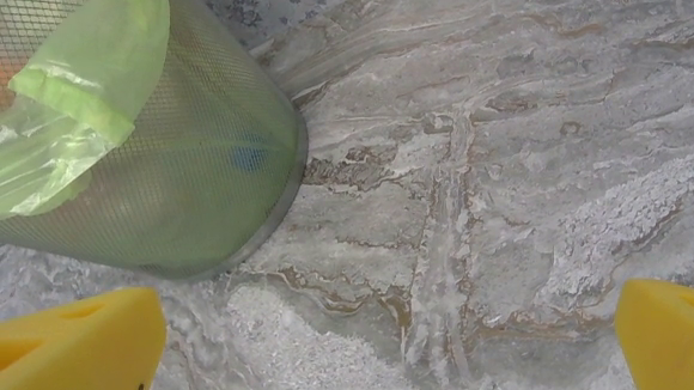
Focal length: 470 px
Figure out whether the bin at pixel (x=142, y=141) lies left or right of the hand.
left
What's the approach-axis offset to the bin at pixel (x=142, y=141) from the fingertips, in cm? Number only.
19.0
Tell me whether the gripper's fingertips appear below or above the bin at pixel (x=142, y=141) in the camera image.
below
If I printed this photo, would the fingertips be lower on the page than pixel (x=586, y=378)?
no
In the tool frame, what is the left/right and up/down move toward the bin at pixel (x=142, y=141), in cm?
left 15.1 and down 5.8
